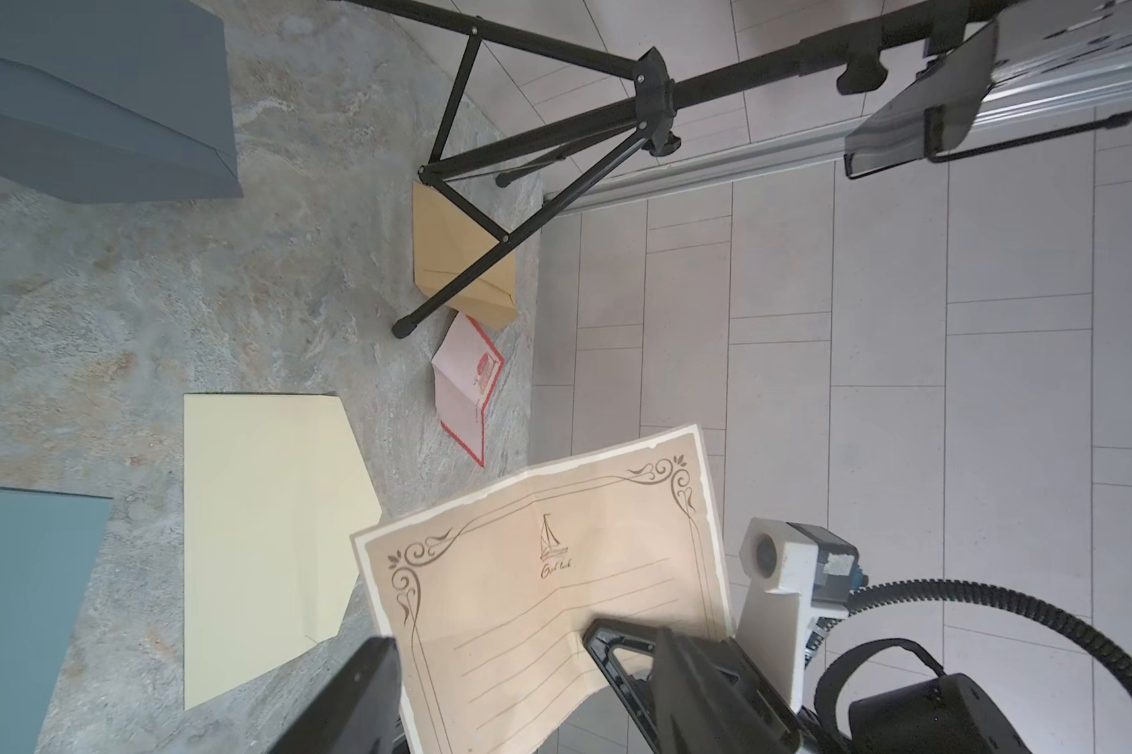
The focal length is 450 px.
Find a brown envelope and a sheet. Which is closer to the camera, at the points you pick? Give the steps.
Brown envelope: at (451, 240), depth ≈ 57.5 cm
Sheet: at (590, 537), depth ≈ 25.3 cm
Compare the depths: 25.3 < 57.5
Answer: sheet
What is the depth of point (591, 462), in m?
0.253
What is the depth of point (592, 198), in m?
0.792
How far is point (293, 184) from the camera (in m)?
0.396
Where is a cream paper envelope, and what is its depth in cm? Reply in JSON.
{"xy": [281, 498], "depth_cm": 39.2}
